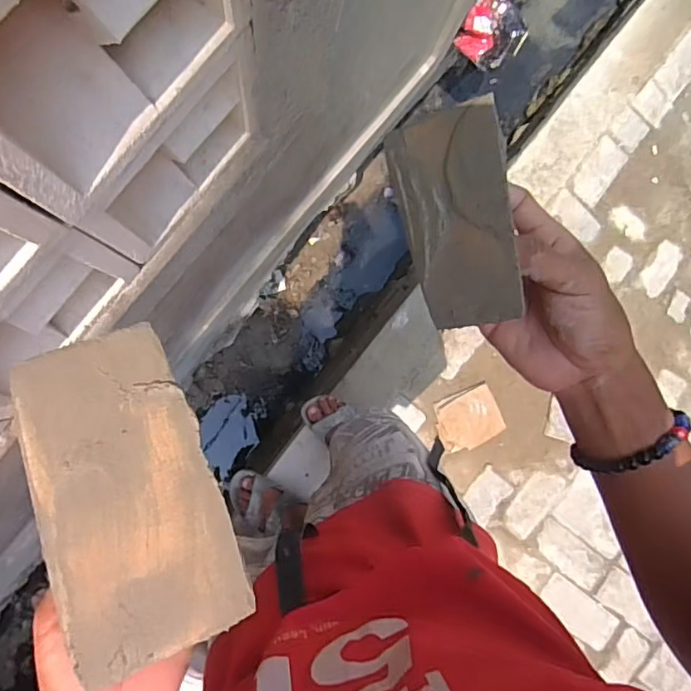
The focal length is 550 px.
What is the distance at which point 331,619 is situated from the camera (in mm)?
384

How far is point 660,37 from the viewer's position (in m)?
1.454

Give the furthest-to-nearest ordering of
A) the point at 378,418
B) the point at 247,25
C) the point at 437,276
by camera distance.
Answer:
the point at 378,418, the point at 247,25, the point at 437,276

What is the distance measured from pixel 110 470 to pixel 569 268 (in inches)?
10.50

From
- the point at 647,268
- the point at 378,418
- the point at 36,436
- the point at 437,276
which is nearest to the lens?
the point at 36,436

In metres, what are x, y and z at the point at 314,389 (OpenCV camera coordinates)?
(-0.097, 0.132, 1.690)

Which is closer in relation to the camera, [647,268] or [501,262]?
[501,262]

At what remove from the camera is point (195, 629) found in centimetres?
27.2

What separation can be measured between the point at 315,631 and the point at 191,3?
0.432 meters

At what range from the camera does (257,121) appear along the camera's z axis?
551mm

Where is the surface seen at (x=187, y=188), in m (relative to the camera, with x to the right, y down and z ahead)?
(-0.161, -0.160, 0.547)

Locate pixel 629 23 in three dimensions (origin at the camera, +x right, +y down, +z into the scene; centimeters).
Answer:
(74.6, -84.8, 145.2)

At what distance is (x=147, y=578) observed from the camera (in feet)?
0.899

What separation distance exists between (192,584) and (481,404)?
1234mm

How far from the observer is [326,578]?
43.2cm

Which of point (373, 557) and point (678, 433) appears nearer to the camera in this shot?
point (678, 433)

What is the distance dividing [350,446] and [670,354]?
112.8 centimetres

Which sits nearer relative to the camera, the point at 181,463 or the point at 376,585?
the point at 181,463

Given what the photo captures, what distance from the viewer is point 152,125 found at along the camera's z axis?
1.215 feet

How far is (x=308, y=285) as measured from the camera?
1690mm

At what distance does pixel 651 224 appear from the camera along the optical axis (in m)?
1.497

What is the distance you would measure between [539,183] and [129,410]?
138.8 centimetres

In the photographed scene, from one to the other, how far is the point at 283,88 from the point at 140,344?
12.90 inches
